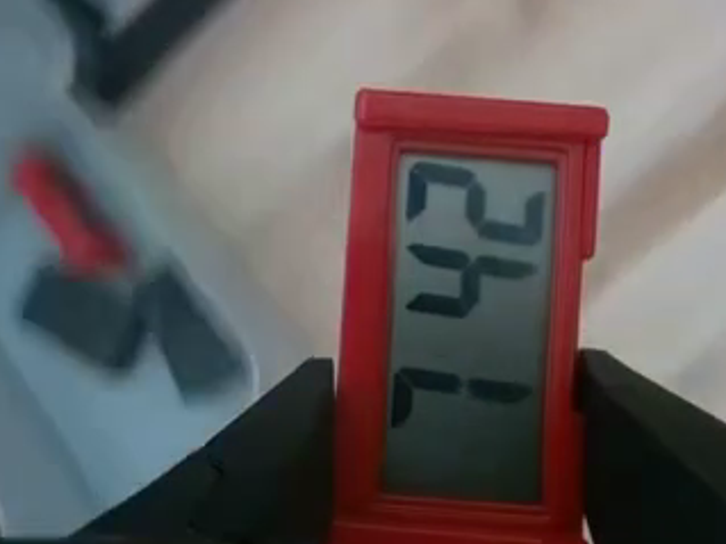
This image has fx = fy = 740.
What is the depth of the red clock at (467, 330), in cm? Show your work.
Actual span ≈ 3.1 cm
Edges: (340, 324), (576, 336)
Span in pixels = √((576 − 340)² + (336 − 324)²) = 236 px
Distance from the camera = focal length × actual span / span in pixels = 740 × 3.1 / 236 = 9.7 cm
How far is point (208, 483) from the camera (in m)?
0.067
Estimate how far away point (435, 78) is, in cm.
34.5
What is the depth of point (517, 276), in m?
0.097
